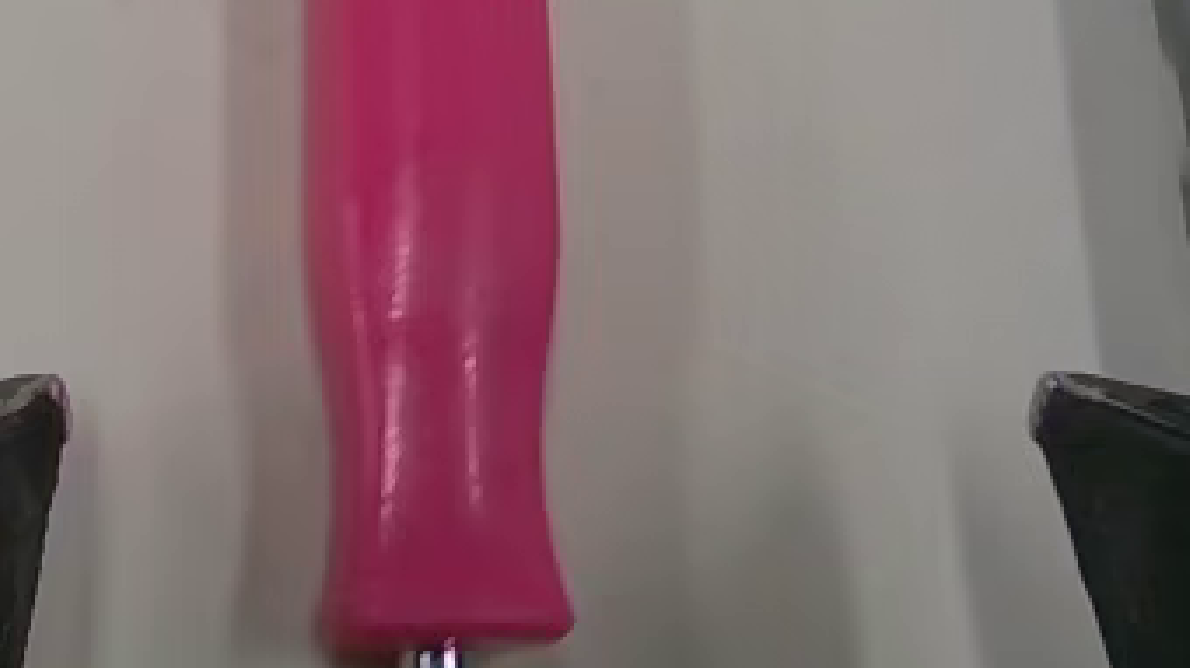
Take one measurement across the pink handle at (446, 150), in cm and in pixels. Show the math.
True size ≈ 1.9 cm
Edges: (310, 154), (555, 148)
Apparent size = √((555 − 310)² + (154 − 148)²) = 245 px
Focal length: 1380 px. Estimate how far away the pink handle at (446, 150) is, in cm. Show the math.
Distance from the camera = focal length × true size ÷ apparent size = 1380 × 1.9 ÷ 245 = 10.7 cm
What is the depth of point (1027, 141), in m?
0.134
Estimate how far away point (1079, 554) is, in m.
0.096
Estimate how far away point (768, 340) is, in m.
0.122
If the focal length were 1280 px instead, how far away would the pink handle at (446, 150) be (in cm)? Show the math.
Distance from the camera = focal length × true size ÷ apparent size = 1280 × 1.9 ÷ 245 = 9.9 cm
